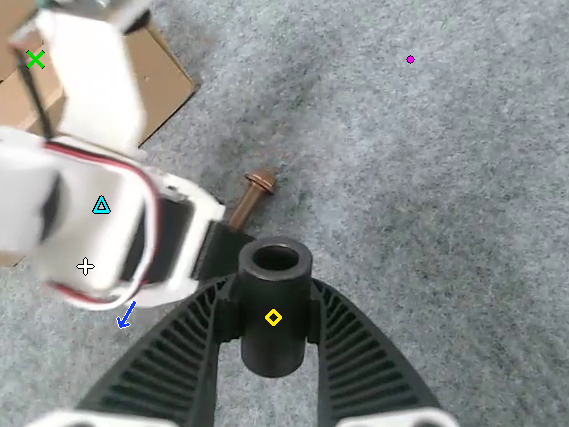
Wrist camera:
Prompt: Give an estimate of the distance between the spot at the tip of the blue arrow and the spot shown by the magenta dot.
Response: ~23.9 centimetres

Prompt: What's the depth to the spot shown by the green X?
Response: ~39.4 centimetres

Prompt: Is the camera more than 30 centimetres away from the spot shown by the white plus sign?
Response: No

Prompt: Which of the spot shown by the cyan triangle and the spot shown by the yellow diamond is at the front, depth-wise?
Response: The spot shown by the yellow diamond

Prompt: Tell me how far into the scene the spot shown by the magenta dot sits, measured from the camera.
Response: ~26.1 centimetres

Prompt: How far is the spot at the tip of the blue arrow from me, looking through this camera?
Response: ~26.1 centimetres

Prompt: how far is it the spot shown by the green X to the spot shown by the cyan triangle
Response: ~33.4 centimetres

